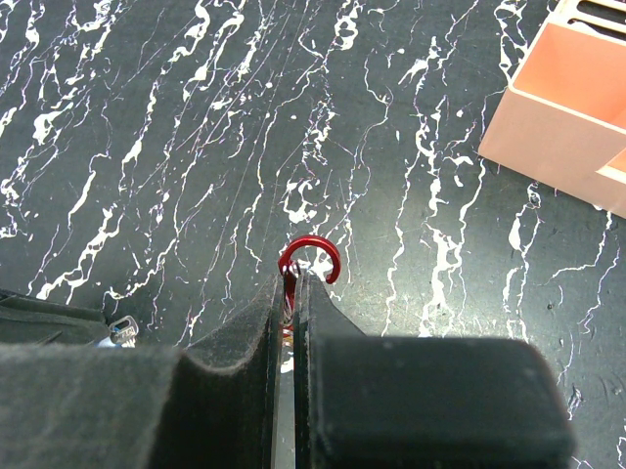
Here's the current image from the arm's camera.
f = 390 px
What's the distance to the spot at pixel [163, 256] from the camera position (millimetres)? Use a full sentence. The spot at pixel [163, 256] is at a depth of 354 millimetres.
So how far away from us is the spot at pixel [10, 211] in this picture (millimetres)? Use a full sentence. The camera sees the spot at pixel [10, 211] at a depth of 397 millimetres.
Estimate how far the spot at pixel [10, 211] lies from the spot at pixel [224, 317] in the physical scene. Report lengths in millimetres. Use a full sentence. Measured point to point, the spot at pixel [224, 317] and the spot at pixel [10, 211] are 268 millimetres apart.
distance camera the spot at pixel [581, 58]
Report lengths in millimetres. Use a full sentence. Seen from the camera, the spot at pixel [581, 58] lies at a depth of 271 millimetres.
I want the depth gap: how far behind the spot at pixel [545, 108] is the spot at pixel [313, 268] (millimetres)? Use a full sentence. Along the viewing axis, the spot at pixel [313, 268] lies beyond the spot at pixel [545, 108] by 79 millimetres.
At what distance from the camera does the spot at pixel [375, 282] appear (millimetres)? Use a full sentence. The distance from the camera to the spot at pixel [375, 282] is 317 millimetres.
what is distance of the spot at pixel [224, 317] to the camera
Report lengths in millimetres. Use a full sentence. From the viewpoint of this photo, the spot at pixel [224, 317] is 328 millimetres away.
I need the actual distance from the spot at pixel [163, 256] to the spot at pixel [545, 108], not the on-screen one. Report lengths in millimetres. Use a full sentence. Measured in 3D, the distance from the spot at pixel [163, 256] to the spot at pixel [545, 108] is 325 millimetres.
